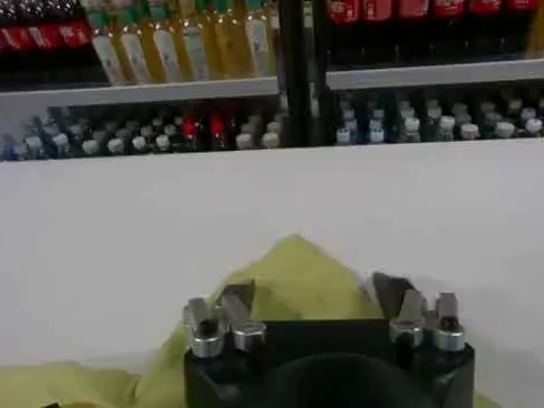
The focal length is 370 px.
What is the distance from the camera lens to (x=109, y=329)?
214 millimetres

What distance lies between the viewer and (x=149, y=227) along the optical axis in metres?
0.289

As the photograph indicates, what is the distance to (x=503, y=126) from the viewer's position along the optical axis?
805mm

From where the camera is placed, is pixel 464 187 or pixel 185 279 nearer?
pixel 185 279

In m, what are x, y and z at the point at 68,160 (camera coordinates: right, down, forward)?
(-0.208, -0.045, 0.397)

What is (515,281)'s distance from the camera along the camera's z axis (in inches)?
8.06

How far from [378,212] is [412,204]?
0.096ft

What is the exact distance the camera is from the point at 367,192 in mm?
296

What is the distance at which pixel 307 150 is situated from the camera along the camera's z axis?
36.4 cm

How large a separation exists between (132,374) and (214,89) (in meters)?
0.749

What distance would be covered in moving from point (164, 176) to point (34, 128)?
2.968 ft

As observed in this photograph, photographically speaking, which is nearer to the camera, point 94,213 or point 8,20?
point 94,213

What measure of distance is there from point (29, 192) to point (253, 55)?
1.973ft

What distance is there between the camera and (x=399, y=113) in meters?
0.892

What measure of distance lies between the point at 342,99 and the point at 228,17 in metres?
0.341

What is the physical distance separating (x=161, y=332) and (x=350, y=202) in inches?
6.42

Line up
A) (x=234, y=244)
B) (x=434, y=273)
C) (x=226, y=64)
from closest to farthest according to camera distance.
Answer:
(x=434, y=273) < (x=234, y=244) < (x=226, y=64)

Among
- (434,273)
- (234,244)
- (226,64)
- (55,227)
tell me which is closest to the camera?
(434,273)

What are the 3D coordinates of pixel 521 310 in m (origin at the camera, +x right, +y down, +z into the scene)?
(0.138, 0.059, 0.188)

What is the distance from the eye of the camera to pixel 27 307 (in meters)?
0.235

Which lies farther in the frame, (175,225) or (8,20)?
(8,20)

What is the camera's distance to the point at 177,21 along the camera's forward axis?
833mm

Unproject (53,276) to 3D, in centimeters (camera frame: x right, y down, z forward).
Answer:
(-14.4, 4.8, 25.6)
